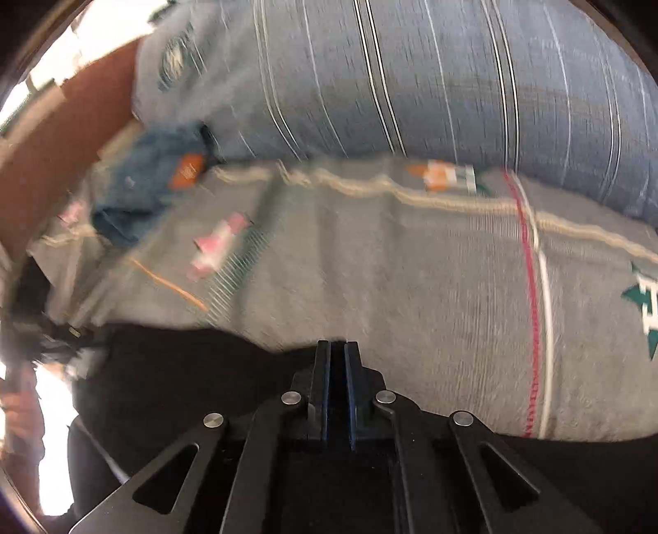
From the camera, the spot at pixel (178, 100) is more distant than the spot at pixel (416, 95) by 0.089 metres.
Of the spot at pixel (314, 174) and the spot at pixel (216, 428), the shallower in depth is the spot at pixel (216, 428).
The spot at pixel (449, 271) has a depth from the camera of 0.166 metres.
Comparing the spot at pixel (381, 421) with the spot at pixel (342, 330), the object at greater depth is the spot at pixel (342, 330).
